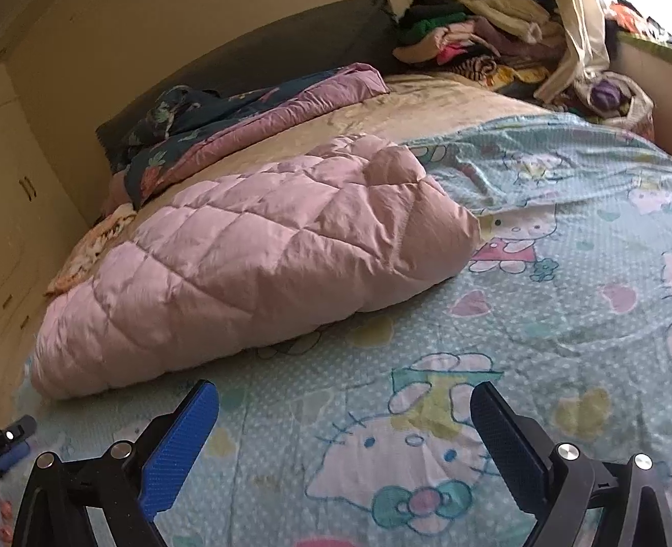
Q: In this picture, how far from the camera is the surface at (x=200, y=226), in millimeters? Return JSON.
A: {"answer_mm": 253}
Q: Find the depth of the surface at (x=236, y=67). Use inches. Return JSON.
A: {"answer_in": 61}
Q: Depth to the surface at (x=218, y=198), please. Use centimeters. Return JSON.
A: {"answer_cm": 30}
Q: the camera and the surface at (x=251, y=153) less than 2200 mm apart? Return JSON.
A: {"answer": true}
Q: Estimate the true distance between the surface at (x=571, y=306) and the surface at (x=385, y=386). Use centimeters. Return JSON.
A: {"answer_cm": 14}
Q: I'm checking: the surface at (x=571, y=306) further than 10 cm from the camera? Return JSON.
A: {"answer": true}
